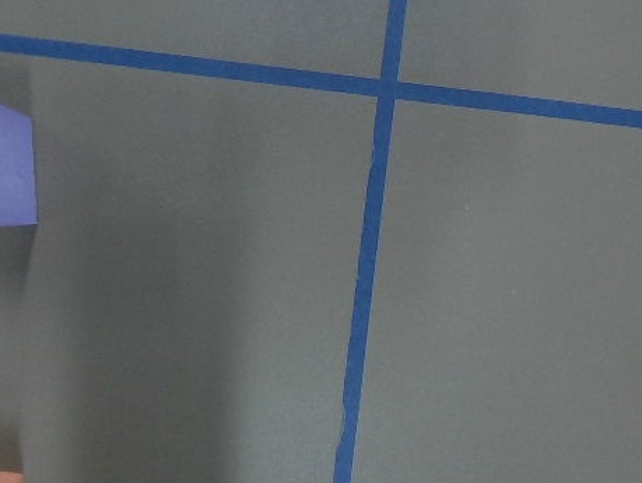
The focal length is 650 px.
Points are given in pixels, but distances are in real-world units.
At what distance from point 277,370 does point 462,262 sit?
4.81 inches

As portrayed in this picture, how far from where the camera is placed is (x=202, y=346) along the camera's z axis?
1.206 feet

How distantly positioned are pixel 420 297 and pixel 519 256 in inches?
2.44

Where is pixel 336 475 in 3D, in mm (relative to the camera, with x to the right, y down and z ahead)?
(9, 133, 369)

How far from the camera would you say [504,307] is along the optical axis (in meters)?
0.371

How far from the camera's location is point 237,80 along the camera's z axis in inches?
14.48

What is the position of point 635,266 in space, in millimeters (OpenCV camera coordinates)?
(182, 15, 372)

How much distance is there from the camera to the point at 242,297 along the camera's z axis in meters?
0.368

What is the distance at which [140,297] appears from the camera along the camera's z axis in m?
0.367

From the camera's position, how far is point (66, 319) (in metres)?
0.366

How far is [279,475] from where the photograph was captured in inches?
14.52

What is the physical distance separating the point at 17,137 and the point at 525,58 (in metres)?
0.286

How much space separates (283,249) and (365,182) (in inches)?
2.40

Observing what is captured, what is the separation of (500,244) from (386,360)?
93 millimetres

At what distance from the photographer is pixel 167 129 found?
14.45 inches

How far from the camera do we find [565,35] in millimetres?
371

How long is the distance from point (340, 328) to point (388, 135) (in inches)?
4.49

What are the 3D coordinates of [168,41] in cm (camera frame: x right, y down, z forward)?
(-8.7, -11.4, 36.7)
